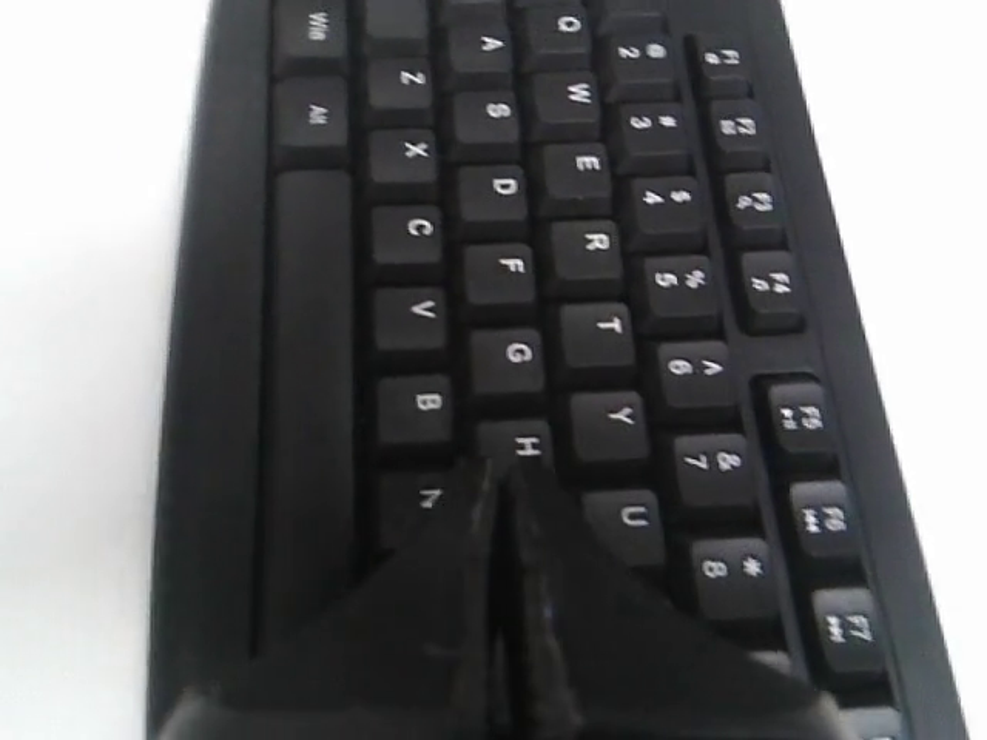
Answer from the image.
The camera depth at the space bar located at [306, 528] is 5 in.
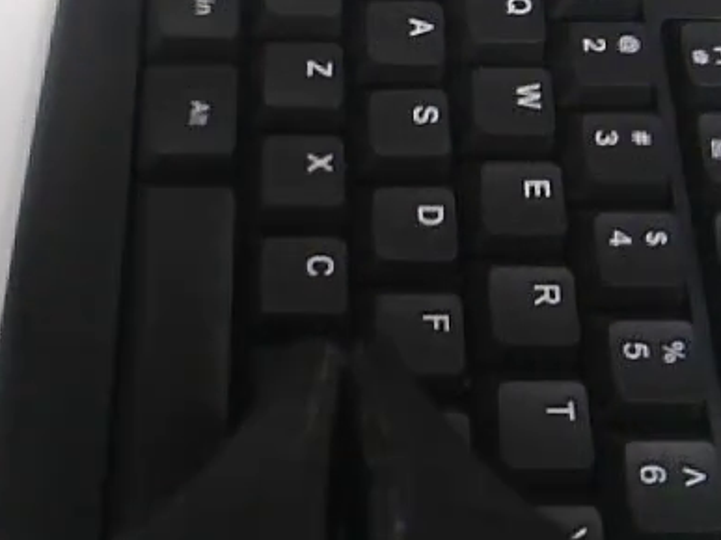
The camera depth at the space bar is 6 in.
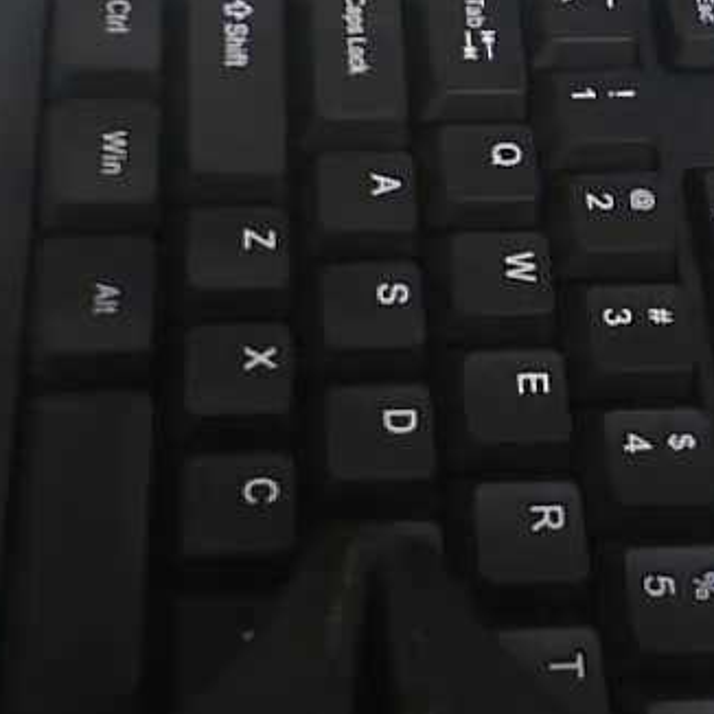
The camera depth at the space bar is 5 in.
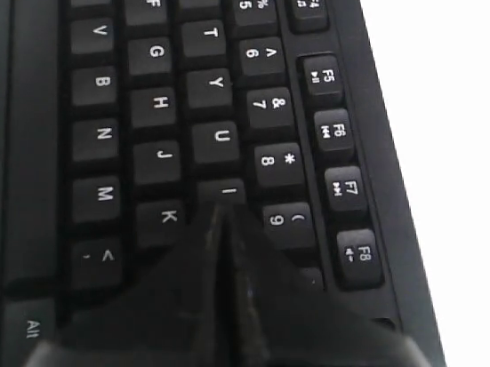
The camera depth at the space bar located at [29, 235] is 5 in.
